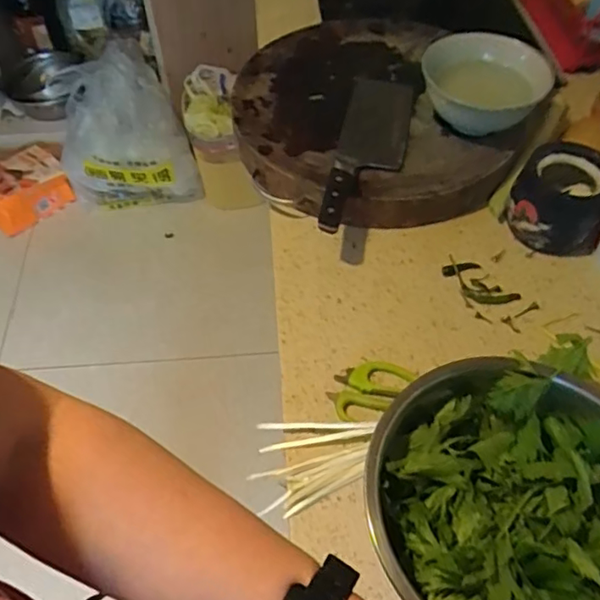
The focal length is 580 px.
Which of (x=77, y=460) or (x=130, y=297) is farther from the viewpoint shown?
(x=130, y=297)

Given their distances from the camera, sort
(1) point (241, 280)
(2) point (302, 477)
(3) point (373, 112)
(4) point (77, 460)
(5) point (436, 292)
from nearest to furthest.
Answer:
(4) point (77, 460) → (2) point (302, 477) → (5) point (436, 292) → (3) point (373, 112) → (1) point (241, 280)

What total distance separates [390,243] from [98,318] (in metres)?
1.199

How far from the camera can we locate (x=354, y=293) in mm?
654

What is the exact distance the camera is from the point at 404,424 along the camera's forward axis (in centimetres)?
49.8

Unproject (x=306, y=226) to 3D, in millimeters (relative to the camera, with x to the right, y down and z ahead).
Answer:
(8, -90, 710)

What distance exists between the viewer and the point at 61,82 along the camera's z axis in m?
1.640

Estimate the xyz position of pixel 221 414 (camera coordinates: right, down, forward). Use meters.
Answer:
(-0.193, 0.282, 1.418)

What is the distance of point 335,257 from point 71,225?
1.276 m

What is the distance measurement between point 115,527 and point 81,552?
2.7cm

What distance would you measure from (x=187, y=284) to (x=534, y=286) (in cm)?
120.1

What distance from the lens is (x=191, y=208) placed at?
1.731 m

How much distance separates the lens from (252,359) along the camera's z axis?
145.9 centimetres

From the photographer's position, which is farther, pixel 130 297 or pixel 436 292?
pixel 130 297

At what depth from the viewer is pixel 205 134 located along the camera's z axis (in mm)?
1547

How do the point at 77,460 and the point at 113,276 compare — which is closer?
the point at 77,460

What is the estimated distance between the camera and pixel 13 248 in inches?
66.40

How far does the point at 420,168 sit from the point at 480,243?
0.382 ft

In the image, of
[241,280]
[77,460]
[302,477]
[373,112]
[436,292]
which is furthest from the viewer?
[241,280]

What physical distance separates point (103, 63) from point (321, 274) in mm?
1270

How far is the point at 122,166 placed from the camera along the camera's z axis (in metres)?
1.563

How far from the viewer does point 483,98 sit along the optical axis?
68.8cm

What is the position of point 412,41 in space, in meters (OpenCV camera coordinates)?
(0.167, -0.383, 0.856)
